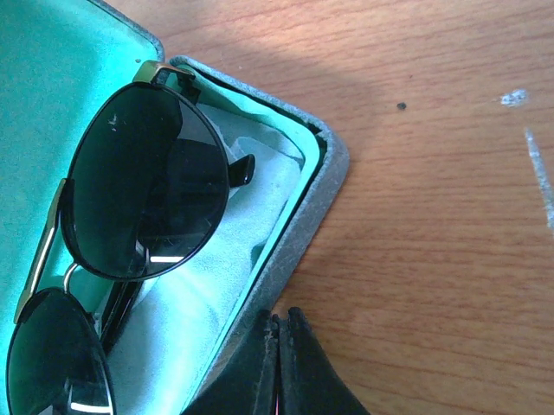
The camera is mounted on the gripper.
- Estimate the real-world distance between the spot at pixel (516, 301) and the open blue-grey oblong case located at (325, 185).
- 1.9 inches or so.
- I want to know how far the open blue-grey oblong case located at (325, 185) is from the camera.
- Approximately 3.2 inches.
- Which one is more in the foreground, the spot at pixel (134, 304) or the spot at pixel (502, 24)?
- The spot at pixel (502, 24) is closer to the camera.
- What's the depth to the spot at pixel (544, 238)?
- 2.8 inches.
- How do the spot at pixel (200, 315) and the spot at pixel (299, 370) compare, which is closer to the camera?
- The spot at pixel (299, 370) is closest.
- Can you see whether the spot at pixel (344, 123) or the spot at pixel (516, 301) is farther from the camera?
- The spot at pixel (344, 123).
